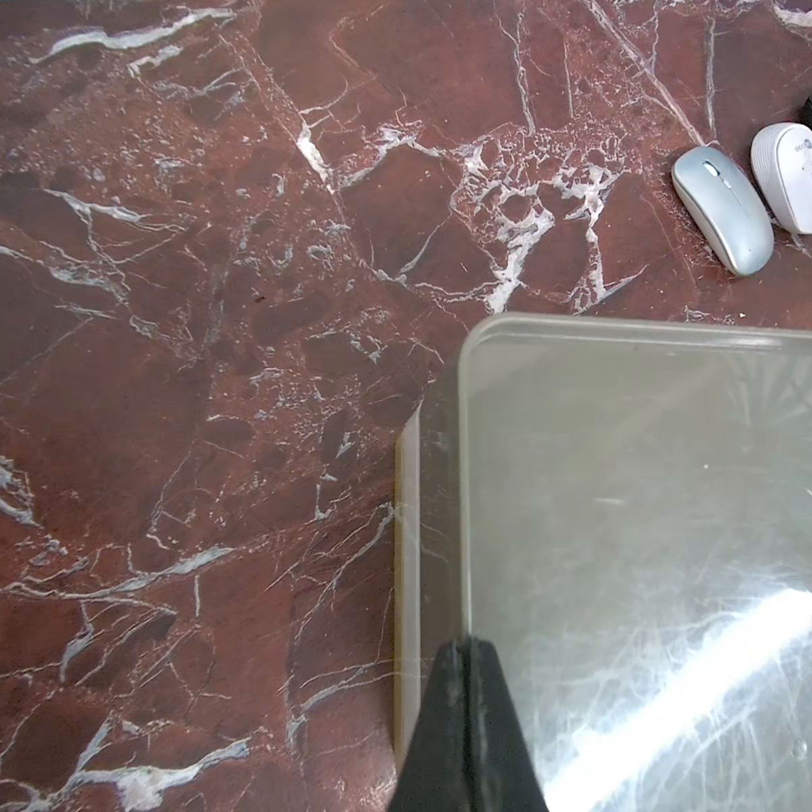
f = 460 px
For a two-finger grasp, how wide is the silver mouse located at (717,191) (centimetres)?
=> I'd estimate 5.6 centimetres.
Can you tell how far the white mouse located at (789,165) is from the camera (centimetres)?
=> Roughly 39.3 centimetres.
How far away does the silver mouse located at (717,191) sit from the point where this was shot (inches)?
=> It's 14.8 inches away.
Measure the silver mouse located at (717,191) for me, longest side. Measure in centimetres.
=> Maybe 11.0 centimetres.
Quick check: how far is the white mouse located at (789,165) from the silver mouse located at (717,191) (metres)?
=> 0.078 metres
